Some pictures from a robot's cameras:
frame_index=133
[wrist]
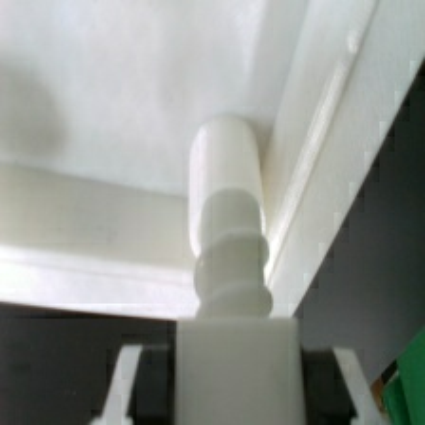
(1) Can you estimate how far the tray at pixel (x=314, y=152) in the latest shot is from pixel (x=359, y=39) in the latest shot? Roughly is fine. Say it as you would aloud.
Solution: three centimetres
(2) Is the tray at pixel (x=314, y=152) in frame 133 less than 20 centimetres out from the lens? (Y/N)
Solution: Y
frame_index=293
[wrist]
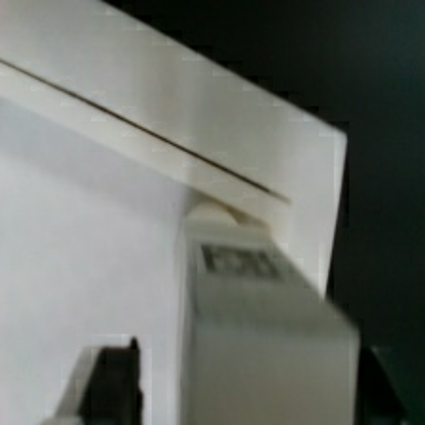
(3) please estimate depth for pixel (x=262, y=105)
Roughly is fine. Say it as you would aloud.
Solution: twelve centimetres
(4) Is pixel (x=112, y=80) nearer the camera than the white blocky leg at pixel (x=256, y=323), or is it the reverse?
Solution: the white blocky leg at pixel (x=256, y=323)
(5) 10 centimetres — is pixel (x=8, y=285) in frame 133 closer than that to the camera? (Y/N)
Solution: N
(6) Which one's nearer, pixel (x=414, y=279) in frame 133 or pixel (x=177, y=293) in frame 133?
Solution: pixel (x=177, y=293) in frame 133
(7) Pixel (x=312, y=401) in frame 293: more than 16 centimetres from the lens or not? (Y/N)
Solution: N
